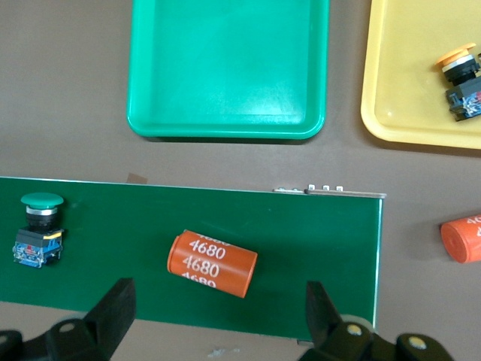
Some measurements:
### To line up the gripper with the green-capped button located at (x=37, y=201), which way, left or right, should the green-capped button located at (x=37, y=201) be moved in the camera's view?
Right

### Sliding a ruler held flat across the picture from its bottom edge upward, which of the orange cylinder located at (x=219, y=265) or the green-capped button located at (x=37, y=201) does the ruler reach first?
The orange cylinder

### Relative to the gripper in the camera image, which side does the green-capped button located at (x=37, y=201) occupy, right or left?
Left

